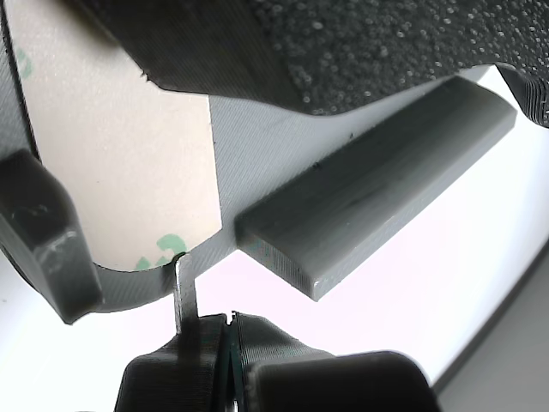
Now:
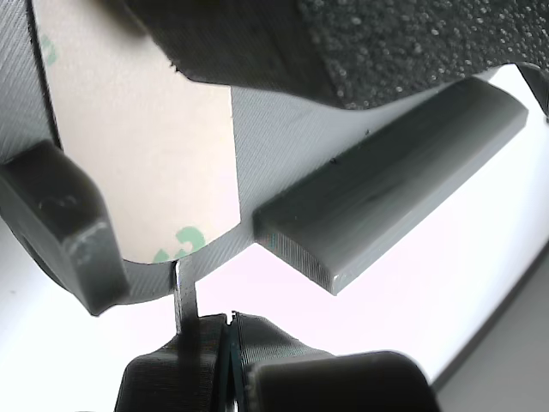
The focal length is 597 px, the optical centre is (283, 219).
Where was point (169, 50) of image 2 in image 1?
[139, 59]
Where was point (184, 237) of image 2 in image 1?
[165, 244]
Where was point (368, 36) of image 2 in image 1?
[331, 41]
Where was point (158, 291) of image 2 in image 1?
[140, 298]
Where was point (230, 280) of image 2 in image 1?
[221, 285]
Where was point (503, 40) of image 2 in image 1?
[473, 41]
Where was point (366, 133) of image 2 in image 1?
[350, 137]
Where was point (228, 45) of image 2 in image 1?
[193, 54]
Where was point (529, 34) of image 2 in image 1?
[501, 34]
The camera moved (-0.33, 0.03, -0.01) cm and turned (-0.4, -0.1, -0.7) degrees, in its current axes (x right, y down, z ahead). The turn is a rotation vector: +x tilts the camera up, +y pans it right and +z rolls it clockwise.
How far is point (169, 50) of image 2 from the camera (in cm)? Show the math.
In image 1: (139, 59)
Lens distortion: too large to triangulate
Estimated depth ≈ 6.4 cm
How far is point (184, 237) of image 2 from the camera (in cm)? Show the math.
In image 1: (165, 244)
Lens distortion: small
Without the rotation = (165, 244) rotated by (0.4, 0.1, 0.7) degrees = (166, 238)
Disparity in x = 166 − 184 = -18 px
Pixels from centre = 166 − 283 = -117 px
Depth = (focal length × move right − pixels from centre × move ahead) / disparity = (597 × (-0.33) − (-117) × (-0.01)) / (-18) = (-197.01 − 1.17) / (-18) = -198.18 / (-18) = 11.0 cm
